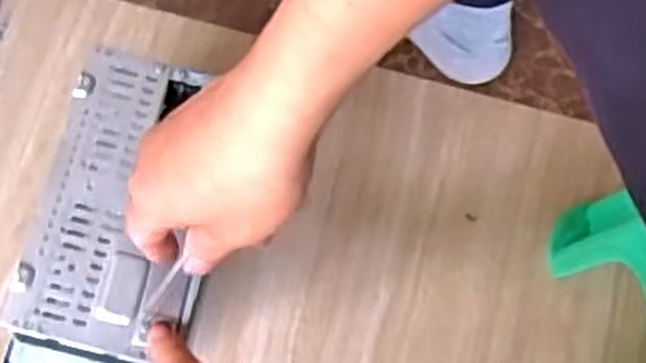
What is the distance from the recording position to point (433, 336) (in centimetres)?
70.9

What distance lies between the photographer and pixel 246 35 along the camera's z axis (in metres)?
0.775

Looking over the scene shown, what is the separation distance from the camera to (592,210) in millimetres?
733

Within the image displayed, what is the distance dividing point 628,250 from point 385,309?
0.190m

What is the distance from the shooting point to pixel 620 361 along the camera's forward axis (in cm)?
72.0

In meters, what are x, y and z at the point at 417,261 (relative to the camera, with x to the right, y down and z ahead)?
(0.075, 0.064, 0.723)

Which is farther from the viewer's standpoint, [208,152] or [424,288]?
[424,288]

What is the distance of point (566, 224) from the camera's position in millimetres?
736

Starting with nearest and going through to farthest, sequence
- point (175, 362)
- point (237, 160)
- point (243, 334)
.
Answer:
point (237, 160)
point (175, 362)
point (243, 334)

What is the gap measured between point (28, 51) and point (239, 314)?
292 millimetres

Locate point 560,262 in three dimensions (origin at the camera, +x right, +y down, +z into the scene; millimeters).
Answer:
(183, 62, 709)

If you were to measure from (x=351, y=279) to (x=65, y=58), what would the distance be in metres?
0.314

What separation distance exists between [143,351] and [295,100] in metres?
0.211

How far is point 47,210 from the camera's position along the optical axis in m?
0.508

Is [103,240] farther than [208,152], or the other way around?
[103,240]

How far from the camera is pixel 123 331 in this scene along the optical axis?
50.0 centimetres

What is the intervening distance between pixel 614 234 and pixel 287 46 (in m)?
0.352

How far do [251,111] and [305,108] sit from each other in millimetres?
23

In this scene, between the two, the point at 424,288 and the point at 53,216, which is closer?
the point at 53,216

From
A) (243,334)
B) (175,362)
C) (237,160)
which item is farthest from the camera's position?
(243,334)

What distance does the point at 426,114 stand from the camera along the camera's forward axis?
0.754 meters

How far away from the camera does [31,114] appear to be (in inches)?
29.04

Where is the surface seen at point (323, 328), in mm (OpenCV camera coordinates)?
(0, 114, 699)
